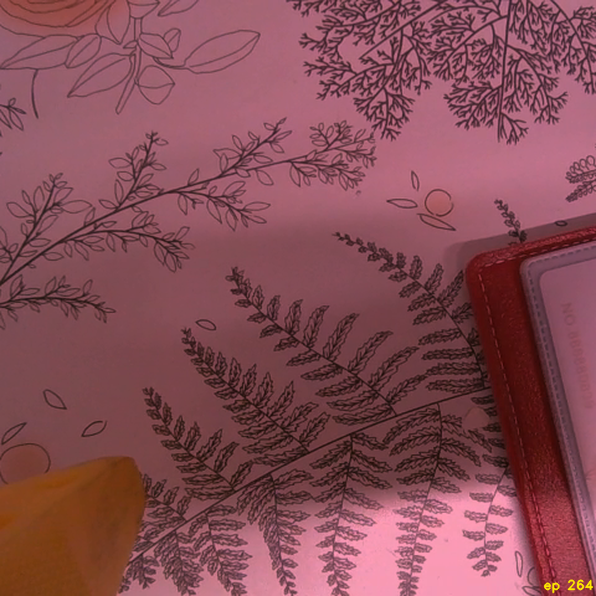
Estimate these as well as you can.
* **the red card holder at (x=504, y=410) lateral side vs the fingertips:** right
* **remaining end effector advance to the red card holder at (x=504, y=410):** 3.0 centimetres
